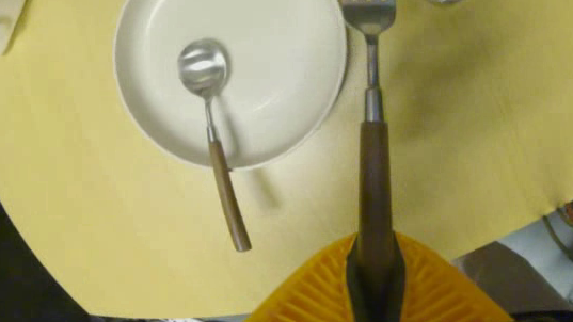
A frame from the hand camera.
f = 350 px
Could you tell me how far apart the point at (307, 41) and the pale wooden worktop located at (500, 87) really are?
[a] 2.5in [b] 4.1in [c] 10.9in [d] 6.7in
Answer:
d
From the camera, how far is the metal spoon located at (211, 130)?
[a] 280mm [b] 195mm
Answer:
a
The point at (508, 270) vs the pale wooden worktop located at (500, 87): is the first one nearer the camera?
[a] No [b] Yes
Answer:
a
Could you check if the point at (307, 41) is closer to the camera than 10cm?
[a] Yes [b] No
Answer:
b
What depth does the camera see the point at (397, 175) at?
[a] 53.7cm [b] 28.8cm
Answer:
b
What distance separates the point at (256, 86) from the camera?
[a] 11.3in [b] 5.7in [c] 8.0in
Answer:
a
